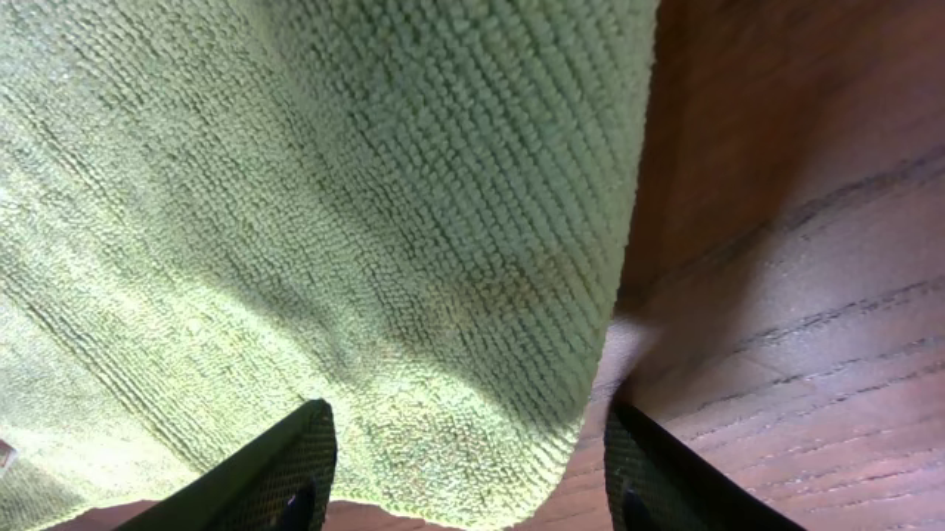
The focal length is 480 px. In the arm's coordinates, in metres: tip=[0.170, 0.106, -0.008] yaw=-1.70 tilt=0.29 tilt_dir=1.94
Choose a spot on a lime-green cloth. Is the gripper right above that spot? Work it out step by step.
Lime-green cloth: pixel (316, 179)
Where the gripper would land: (468, 436)
Offset right in the image ≈ -0.028 m
Offset up in the image ≈ 0.050 m
Image right, in the arm's axes = (cos(yaw), sin(yaw)) = (cos(-1.70), sin(-1.70)) = (-0.129, -0.992)
Image up, in the arm's axes = (-sin(yaw), cos(yaw)) = (0.992, -0.129)
Move = offset right × image right + offset up × image up = -0.028 × (-0.129, -0.992) + 0.050 × (0.992, -0.129) = (0.053, 0.021) m
New position = tip + move = (0.170, 0.106) + (0.053, 0.021) = (0.223, 0.127) m
Length of the move = √(0.053² + 0.021²) = 0.057 m
Lined up (within 0.02 m)? 0.057 ≥ 0.02, so no
